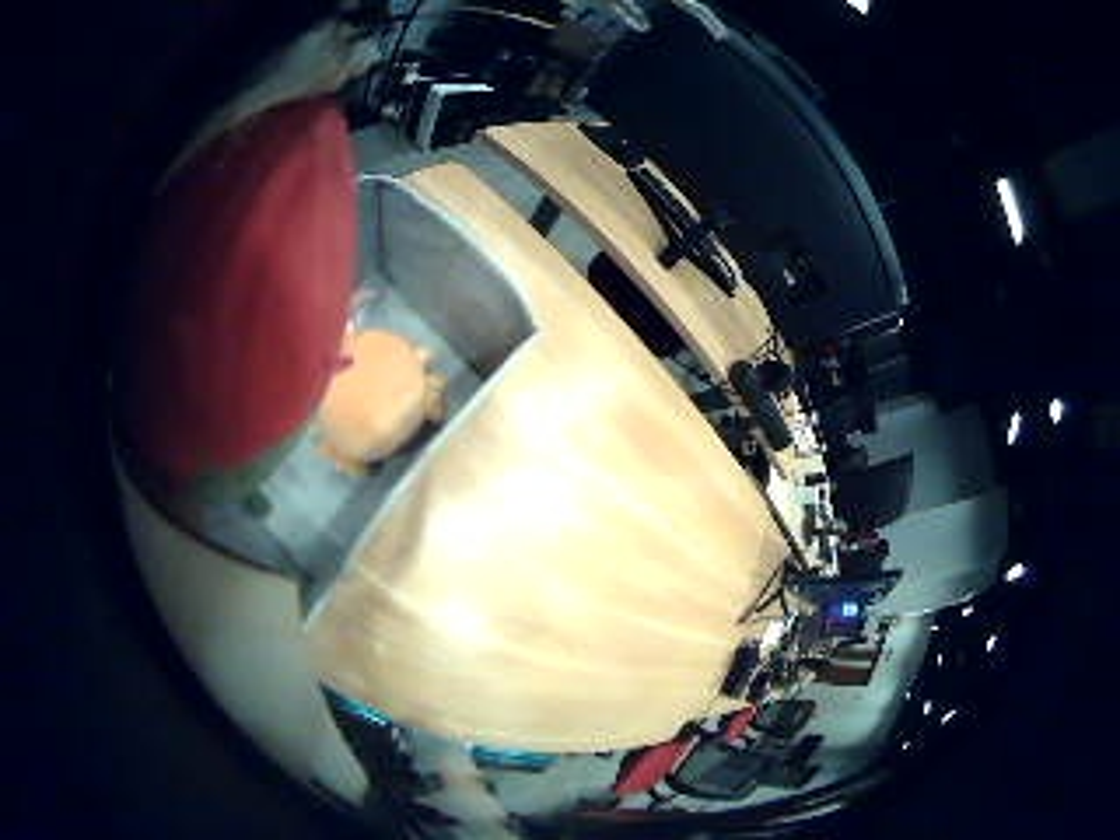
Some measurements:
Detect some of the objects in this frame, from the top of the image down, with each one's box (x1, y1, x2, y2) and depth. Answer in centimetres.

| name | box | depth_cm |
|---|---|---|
| wooden desk | [483, 122, 819, 480] | 60.1 |
| orange plush toy | [318, 329, 444, 472] | 18.6 |

